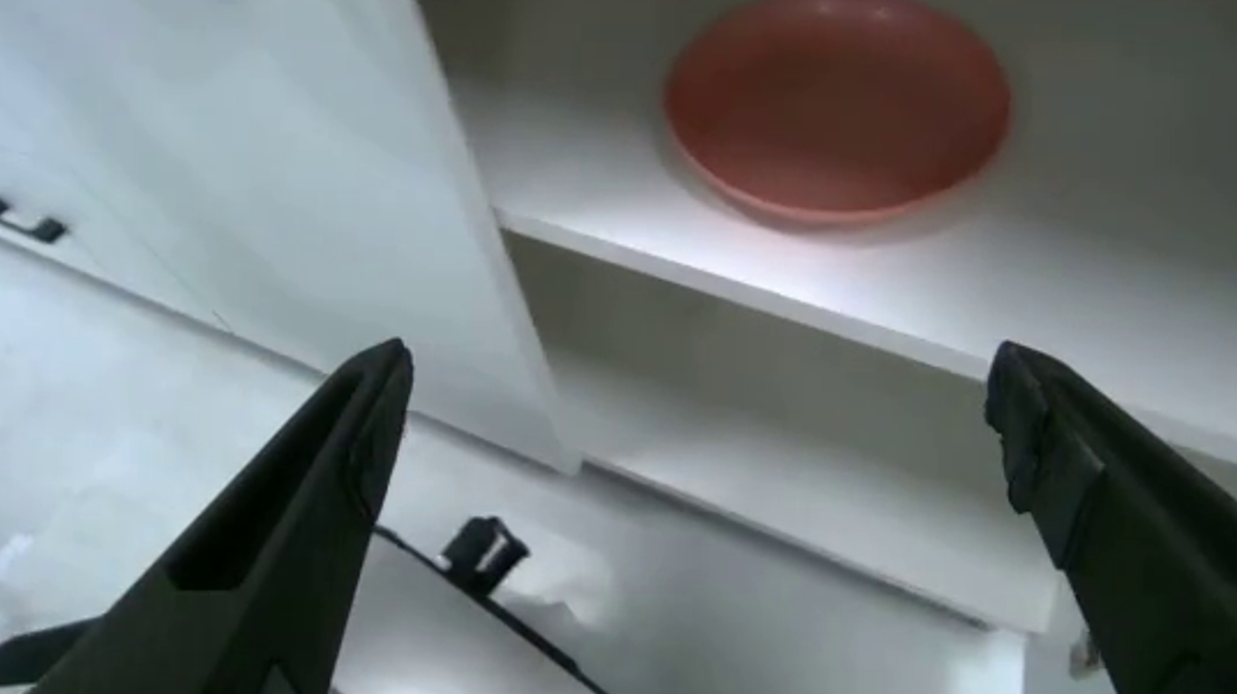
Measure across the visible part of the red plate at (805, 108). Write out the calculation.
Actual size ~ 15.7 cm
Edge pixels: (665, 108), (1009, 108)
Apparent size = 1009 - 665 = 344 px
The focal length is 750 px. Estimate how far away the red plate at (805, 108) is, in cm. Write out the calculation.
Depth = focal length * actual size / apparent size = 750 * 15.7 / 344 = 34.2 cm
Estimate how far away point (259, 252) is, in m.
0.529
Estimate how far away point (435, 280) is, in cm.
41.8
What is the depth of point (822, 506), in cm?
53.4
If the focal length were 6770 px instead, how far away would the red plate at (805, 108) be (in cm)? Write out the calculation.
Depth = focal length * actual size / apparent size = 6770 * 15.7 / 344 = 309.0 cm
